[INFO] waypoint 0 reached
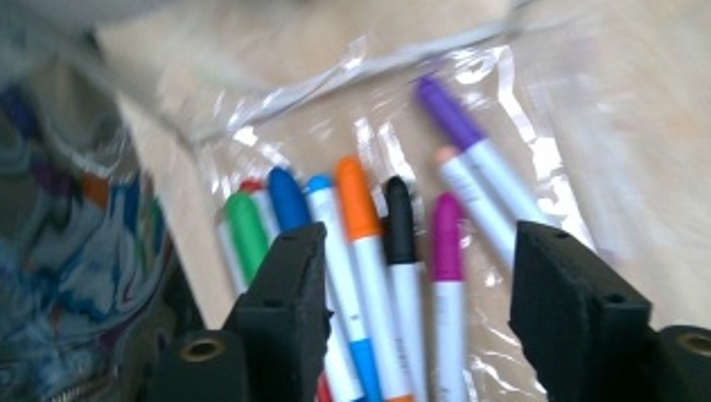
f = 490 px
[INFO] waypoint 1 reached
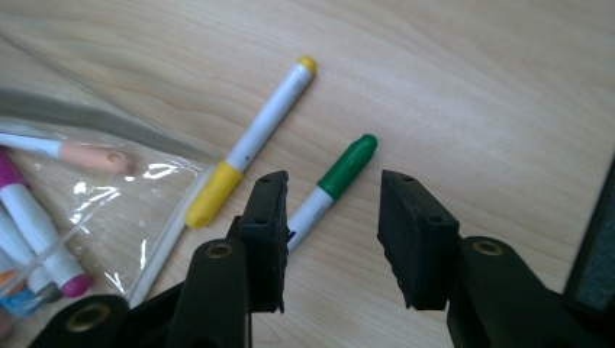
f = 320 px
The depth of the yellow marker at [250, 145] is 21 cm.
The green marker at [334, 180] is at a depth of 20 cm.
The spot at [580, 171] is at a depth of 20 cm.
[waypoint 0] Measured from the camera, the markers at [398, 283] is 25 cm away.
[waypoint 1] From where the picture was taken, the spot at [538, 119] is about 21 cm away.
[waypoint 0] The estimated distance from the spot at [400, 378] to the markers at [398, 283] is 5 cm.
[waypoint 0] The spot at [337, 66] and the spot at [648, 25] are 19 cm apart.
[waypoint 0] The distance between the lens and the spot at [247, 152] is 28 cm.
